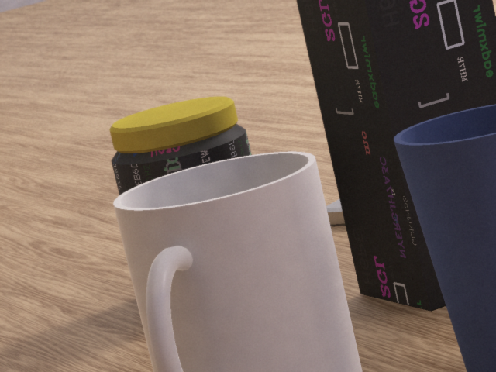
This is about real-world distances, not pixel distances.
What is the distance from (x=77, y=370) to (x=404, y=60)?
0.789 ft

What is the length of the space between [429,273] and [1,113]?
1242 millimetres

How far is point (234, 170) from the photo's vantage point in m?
0.906

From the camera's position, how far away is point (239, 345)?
0.832m

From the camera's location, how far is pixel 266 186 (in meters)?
0.826

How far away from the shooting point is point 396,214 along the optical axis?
101.4 cm

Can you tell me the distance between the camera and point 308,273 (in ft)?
2.755

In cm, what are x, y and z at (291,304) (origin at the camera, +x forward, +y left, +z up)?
(83.5, -1.8, -5.0)

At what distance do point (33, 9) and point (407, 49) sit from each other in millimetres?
2592

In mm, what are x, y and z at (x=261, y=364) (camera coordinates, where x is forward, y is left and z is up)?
(834, -6, -75)

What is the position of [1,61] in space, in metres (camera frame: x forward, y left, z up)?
(2.753, 0.342, 0.172)

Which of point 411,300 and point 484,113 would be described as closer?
point 484,113

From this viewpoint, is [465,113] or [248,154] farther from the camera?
[248,154]

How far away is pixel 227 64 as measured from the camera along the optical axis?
2.169 meters

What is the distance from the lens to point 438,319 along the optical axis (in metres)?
0.994

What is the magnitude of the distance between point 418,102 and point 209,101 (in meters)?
0.184

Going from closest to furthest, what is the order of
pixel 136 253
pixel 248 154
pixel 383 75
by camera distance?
pixel 136 253, pixel 383 75, pixel 248 154

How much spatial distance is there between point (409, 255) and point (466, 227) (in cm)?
17.2

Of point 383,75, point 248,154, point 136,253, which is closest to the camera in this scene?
point 136,253

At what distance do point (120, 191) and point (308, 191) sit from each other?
1.018 feet

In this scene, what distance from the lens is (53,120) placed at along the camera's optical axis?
6.685 feet

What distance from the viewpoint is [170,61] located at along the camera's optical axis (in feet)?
7.586

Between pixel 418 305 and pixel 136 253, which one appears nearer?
pixel 136 253
